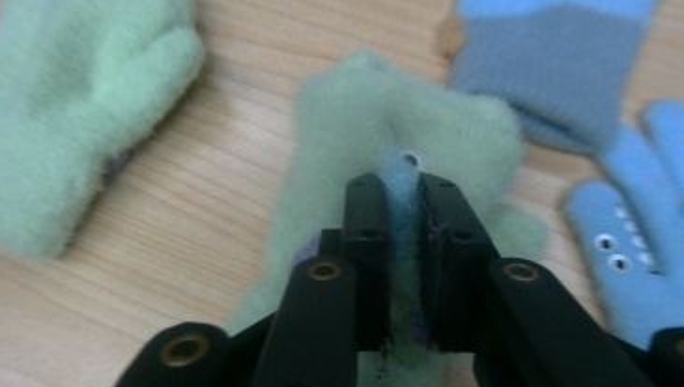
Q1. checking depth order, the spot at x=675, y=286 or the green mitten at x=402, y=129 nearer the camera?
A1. The green mitten at x=402, y=129.

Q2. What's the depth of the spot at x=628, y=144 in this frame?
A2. 13.3 centimeters.

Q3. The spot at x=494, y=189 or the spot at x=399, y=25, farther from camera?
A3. The spot at x=399, y=25.

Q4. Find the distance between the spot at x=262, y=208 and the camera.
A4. 13.6 centimeters.

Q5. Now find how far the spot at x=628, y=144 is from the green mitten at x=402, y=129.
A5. 9.2 centimeters.

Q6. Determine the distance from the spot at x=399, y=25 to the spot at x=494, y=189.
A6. 9.8 centimeters.

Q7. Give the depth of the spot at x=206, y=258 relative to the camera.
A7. 13.1 centimeters.

